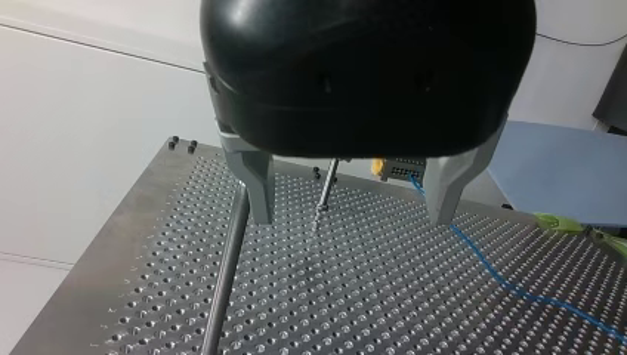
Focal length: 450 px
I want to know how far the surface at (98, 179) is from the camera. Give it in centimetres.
Approx. 126.7 centimetres

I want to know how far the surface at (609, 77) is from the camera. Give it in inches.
Approx. 55.4 inches

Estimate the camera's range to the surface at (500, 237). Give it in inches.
Approx. 28.7 inches

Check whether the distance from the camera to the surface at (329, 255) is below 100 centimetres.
Yes

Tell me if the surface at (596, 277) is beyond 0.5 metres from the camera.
Yes

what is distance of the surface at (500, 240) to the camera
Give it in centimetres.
Approx. 72.0 centimetres

